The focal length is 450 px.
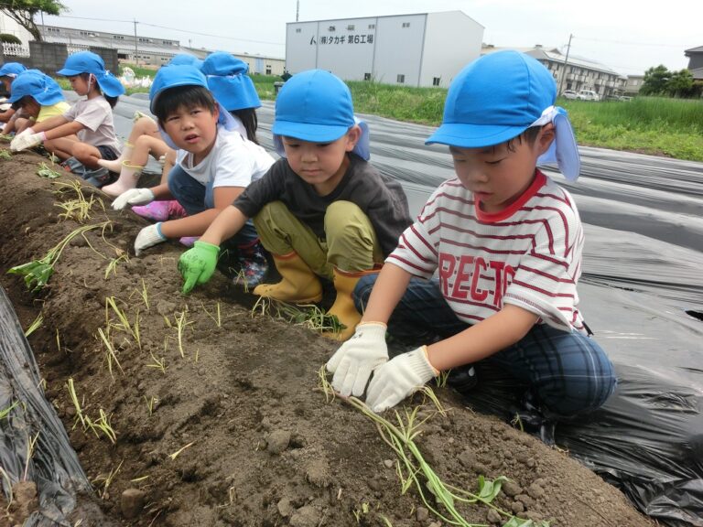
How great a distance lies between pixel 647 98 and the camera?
8.24 meters

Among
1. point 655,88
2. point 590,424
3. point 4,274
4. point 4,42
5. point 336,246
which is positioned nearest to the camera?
point 590,424

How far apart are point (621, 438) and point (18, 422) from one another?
5.22ft

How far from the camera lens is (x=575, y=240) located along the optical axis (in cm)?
114

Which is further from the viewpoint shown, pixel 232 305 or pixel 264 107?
pixel 264 107

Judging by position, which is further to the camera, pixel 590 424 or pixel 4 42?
pixel 4 42

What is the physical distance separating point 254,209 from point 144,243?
0.60 metres

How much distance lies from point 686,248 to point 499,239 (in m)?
1.65

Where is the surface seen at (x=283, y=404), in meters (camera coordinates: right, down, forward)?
(-0.17, 0.36, 1.14)

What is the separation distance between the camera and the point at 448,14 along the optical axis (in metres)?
25.8

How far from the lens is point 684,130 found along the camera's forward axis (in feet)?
23.9

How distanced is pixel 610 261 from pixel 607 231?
349 millimetres

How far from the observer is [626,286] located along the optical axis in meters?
2.00

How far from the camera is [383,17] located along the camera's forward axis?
26406 millimetres

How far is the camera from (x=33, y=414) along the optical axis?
3.88ft

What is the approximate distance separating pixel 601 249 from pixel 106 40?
171 ft

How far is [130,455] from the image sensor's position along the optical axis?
1117 millimetres

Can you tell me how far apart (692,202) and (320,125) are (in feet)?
9.43

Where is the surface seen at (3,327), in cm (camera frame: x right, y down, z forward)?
(-120, 22, 156)

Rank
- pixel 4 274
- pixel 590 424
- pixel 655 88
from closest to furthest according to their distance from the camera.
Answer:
pixel 590 424
pixel 4 274
pixel 655 88

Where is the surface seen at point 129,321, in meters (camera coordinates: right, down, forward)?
(-0.75, 0.20, 1.53)

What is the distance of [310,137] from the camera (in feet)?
4.84

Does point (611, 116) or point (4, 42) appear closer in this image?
point (611, 116)
